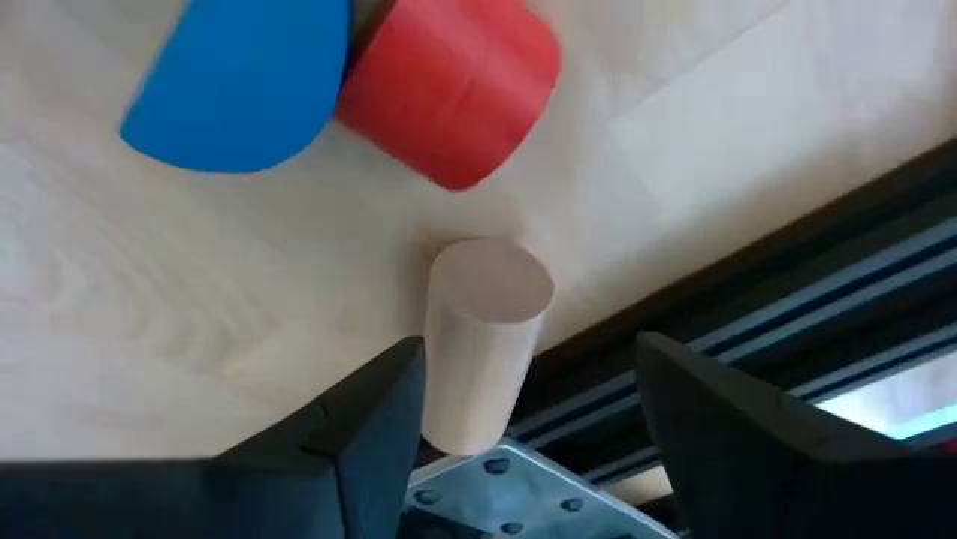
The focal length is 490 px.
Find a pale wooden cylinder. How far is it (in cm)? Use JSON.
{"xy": [482, 343], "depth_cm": 11.3}
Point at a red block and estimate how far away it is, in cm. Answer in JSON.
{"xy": [447, 90], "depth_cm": 7.5}
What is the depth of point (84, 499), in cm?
3.6
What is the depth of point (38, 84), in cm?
8.8
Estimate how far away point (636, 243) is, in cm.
13.1
